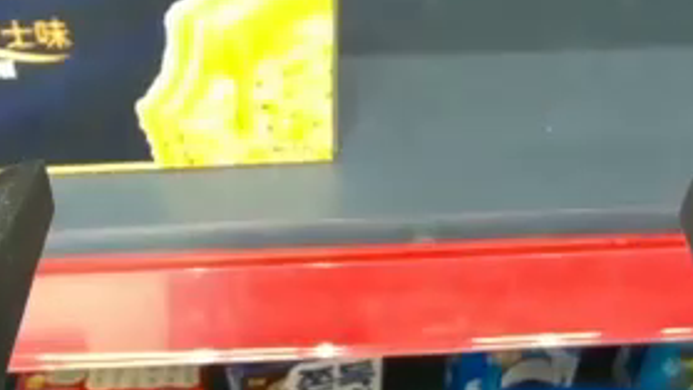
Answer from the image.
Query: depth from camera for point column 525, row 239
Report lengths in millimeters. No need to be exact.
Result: 296 millimetres.
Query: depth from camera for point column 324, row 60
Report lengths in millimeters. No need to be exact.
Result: 293 millimetres.
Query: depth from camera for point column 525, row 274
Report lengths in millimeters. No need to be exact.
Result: 296 millimetres.
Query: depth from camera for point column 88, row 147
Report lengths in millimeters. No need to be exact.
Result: 309 millimetres.
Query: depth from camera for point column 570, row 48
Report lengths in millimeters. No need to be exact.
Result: 398 millimetres.
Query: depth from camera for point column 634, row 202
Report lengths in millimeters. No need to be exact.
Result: 307 millimetres.
